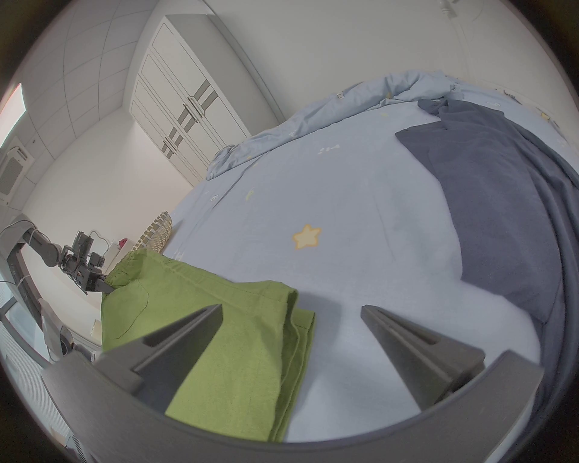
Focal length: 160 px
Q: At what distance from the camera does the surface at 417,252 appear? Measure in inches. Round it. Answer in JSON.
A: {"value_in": 4}
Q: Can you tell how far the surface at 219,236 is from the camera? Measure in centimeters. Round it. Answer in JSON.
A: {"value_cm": 28}
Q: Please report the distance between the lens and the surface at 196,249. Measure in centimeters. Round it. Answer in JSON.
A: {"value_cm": 30}
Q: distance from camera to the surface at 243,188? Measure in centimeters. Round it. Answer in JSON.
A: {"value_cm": 41}
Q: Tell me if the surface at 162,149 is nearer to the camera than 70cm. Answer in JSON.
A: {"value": false}
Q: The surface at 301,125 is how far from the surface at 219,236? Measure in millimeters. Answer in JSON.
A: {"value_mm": 485}
